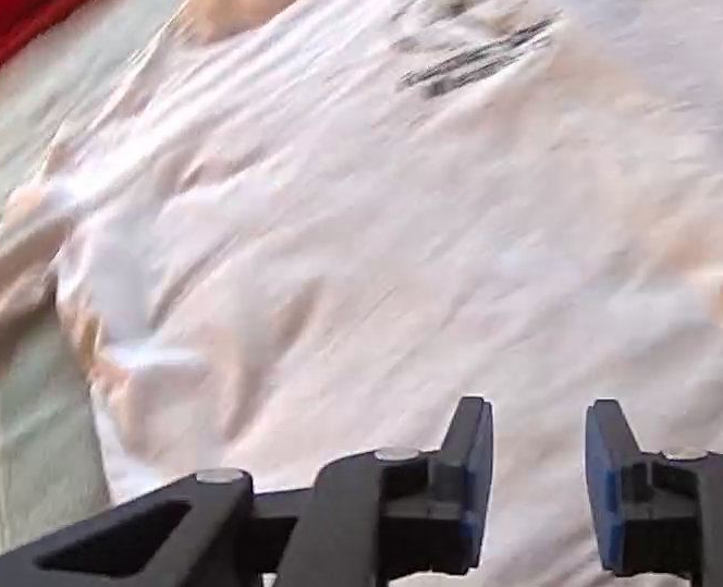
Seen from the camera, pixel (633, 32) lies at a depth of 30.9 cm.
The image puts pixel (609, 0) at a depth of 33.1 cm.
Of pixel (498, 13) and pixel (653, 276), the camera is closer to pixel (653, 276).
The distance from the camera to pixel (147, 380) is 29.9 cm.
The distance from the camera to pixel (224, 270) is 32.3 cm.
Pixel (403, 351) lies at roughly 25.5 cm from the camera.
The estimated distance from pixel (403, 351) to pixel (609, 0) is 19.1 cm.
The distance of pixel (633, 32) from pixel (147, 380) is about 23.8 cm.
